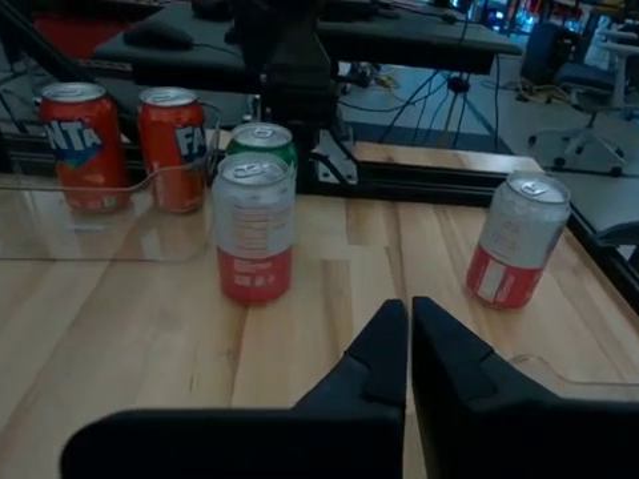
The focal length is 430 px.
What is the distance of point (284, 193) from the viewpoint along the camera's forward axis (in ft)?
1.115

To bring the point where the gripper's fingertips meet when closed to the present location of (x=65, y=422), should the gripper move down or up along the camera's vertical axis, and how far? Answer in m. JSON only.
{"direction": "down", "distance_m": 0.101}

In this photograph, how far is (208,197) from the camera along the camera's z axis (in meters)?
0.532

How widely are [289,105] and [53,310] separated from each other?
0.303 metres

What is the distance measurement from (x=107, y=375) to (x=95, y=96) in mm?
265

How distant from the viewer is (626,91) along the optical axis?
105.19 inches

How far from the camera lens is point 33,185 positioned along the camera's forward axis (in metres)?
0.535

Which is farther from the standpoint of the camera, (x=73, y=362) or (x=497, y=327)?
(x=497, y=327)

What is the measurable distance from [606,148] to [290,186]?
134.98 inches

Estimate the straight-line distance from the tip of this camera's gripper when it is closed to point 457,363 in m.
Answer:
0.041

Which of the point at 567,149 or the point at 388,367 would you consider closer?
the point at 388,367

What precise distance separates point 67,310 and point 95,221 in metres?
0.134

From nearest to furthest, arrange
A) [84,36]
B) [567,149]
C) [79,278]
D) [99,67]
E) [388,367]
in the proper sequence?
[388,367]
[79,278]
[99,67]
[84,36]
[567,149]

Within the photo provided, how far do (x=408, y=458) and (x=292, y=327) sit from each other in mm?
141

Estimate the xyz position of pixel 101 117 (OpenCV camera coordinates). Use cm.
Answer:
(-21.0, -11.8, 43.6)

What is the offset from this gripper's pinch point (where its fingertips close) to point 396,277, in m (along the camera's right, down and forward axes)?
(0.059, 0.020, 0.329)

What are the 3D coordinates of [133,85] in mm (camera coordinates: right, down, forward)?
(-344, -287, 833)

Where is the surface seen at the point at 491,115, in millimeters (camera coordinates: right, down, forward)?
(1448, -1045, 3512)

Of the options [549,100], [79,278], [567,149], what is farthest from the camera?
[549,100]

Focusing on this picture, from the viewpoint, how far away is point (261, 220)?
1.107 feet

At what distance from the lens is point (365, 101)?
3.419 m

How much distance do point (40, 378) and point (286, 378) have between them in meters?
0.174

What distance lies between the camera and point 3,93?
527mm

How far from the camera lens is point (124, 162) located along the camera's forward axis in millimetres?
481

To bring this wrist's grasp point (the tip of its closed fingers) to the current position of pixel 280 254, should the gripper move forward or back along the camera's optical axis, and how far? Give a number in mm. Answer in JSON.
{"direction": "forward", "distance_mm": 256}

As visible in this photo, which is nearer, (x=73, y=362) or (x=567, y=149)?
(x=73, y=362)

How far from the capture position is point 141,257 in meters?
0.437
